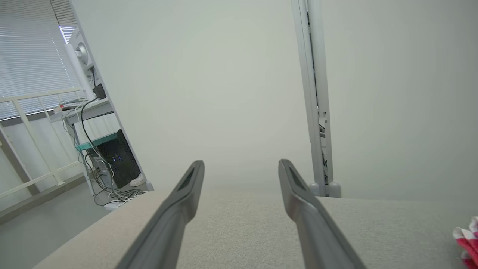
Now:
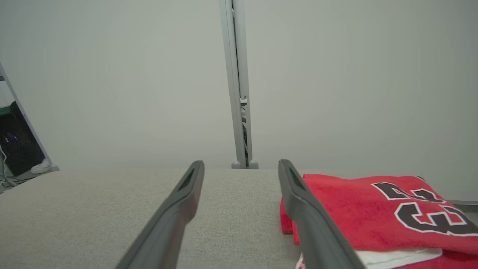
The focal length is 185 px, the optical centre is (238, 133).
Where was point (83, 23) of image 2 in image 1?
[169, 60]
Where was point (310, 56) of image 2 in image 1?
[407, 58]
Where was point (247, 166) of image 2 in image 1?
[325, 189]
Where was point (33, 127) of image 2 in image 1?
[132, 148]
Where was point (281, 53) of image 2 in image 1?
[368, 59]
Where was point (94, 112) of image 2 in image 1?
[178, 135]
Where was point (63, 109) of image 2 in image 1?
[155, 133]
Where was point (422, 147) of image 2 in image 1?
out of view
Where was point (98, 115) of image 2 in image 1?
[182, 137]
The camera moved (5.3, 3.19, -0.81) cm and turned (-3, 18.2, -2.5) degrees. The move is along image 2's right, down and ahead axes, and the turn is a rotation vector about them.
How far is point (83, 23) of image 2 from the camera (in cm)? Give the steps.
In image 1: (169, 60)
Lens distortion: too large to triangulate
Depth ≈ 57.8 cm
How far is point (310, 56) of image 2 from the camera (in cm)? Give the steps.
In image 1: (407, 58)
Lens distortion: too large to triangulate
Depth ≈ 53.0 cm
